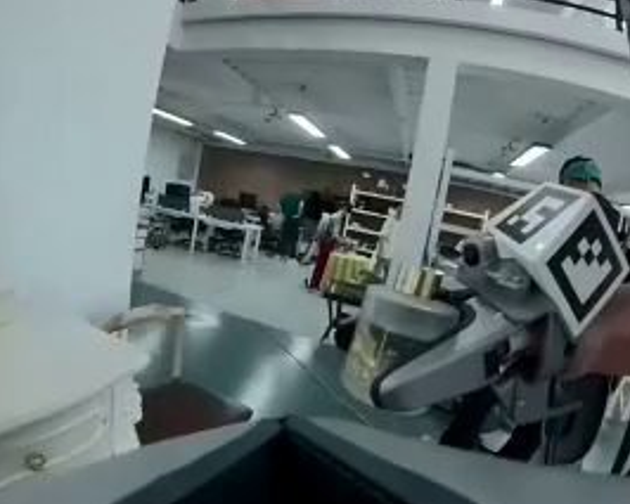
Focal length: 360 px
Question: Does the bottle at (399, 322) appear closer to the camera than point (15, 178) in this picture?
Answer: Yes

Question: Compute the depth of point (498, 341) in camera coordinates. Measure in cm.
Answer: 20.0 centimeters from the camera.

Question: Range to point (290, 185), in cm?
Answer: Roughly 615.8 centimeters.

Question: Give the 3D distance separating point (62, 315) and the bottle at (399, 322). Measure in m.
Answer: Around 0.901 meters, point to point.

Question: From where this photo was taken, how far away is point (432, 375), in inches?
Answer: Looks like 7.7 inches.

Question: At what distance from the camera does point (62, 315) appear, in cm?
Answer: Roughly 77.7 centimeters.

